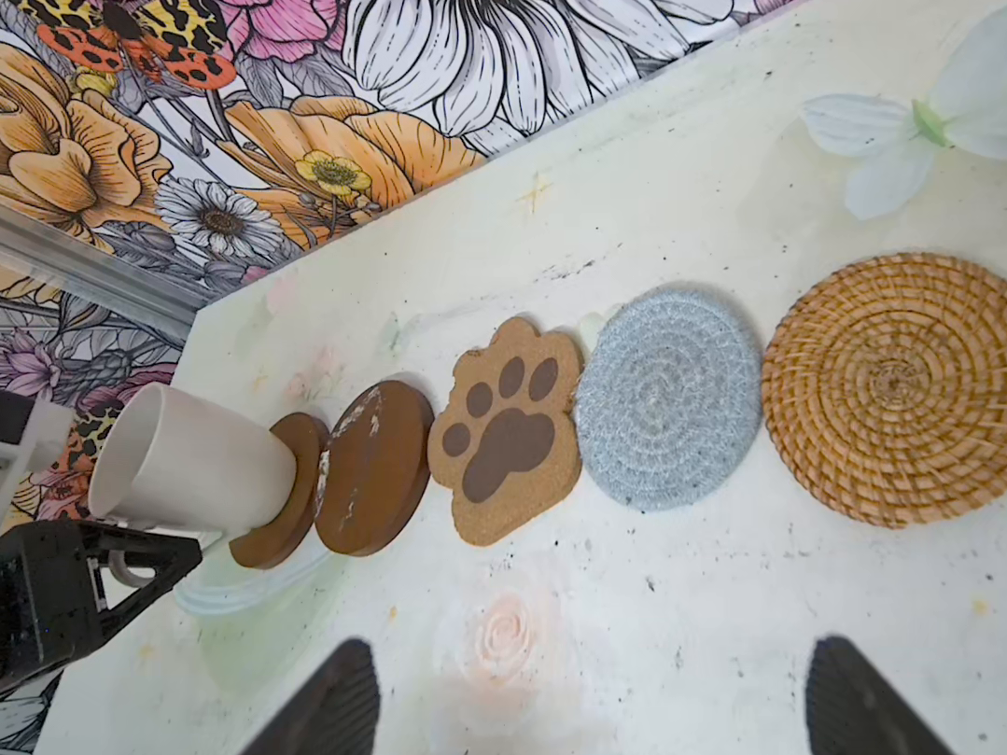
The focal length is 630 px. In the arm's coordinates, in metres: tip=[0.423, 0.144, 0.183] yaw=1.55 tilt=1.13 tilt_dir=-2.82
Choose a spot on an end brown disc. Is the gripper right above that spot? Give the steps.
End brown disc: at (259, 525)
Where the gripper would land: (877, 699)
Gap right in the picture ≈ -0.390 m
Gap up in the picture ≈ 0.110 m
Picture right, in the arm's axes = (cos(yaw), sin(yaw)) = (cos(1.55), sin(1.55)) = (0.021, 1.000)
Picture up, in the arm's axes = (-sin(yaw), cos(yaw)) = (-1.000, 0.021)
Move = gap right · picture right + gap up · picture up = -0.390 · (0.021, 1.000) + 0.110 · (-1.000, 0.021) = (-0.118, -0.388) m
Target = tip + move = (0.423, 0.144) + (-0.118, -0.388) = (0.305, -0.244) m
Distance to move = √((-0.118)² + (-0.388)²) = 0.406 m
Lined up (within 0.02 m)? 0.406 ≥ 0.02, so no
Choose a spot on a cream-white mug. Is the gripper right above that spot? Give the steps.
Cream-white mug: at (188, 463)
Where the gripper would land: (877, 699)
Gap right in the picture ≈ -0.358 m
Gap up in the picture ≈ 0.127 m
Picture right, in the arm's axes = (cos(yaw), sin(yaw)) = (cos(1.55), sin(1.55)) = (0.021, 1.000)
Picture up, in the arm's axes = (-sin(yaw), cos(yaw)) = (-1.000, 0.021)
Move = gap right · picture right + gap up · picture up = -0.358 · (0.021, 1.000) + 0.127 · (-1.000, 0.021) = (-0.135, -0.355) m
Target = tip + move = (0.423, 0.144) + (-0.135, -0.355) = (0.288, -0.211) m
Distance to move = √((-0.135)² + (-0.355)²) = 0.380 m
Lined up (within 0.02 m)? 0.380 ≥ 0.02, so no
